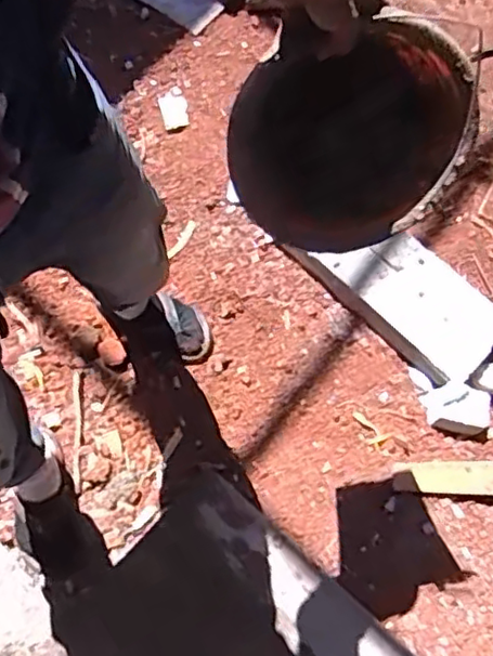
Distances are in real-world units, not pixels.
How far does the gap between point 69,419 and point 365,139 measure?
855mm

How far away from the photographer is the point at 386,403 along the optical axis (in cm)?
136.7

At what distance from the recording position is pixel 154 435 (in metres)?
1.30

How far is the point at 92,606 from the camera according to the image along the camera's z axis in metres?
1.18

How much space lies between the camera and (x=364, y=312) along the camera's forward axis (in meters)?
1.40

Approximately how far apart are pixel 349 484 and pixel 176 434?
351mm

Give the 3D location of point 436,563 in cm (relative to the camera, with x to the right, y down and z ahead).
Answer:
(35.3, 43.9, 126.5)

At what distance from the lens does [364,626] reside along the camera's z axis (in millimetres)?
1156

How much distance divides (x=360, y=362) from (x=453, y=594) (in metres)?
0.46

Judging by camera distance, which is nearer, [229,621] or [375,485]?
[229,621]

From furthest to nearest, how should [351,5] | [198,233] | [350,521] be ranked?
[198,233], [350,521], [351,5]

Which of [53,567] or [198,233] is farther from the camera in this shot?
[198,233]

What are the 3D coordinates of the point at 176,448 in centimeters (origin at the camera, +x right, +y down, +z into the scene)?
(-13.7, 23.4, 129.8)

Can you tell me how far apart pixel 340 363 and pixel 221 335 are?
255 mm

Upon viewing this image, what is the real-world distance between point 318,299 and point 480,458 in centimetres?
45.9

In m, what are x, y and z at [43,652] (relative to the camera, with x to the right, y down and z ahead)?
(-0.341, 0.546, 1.128)

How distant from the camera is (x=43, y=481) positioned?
1258 mm

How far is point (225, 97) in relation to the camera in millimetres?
1632

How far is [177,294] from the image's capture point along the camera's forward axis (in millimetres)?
1439

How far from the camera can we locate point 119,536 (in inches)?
48.63

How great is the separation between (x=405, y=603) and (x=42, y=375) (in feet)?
2.69

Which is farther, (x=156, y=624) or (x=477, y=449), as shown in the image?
(x=477, y=449)

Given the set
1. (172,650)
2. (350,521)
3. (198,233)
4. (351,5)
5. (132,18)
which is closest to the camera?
(351,5)
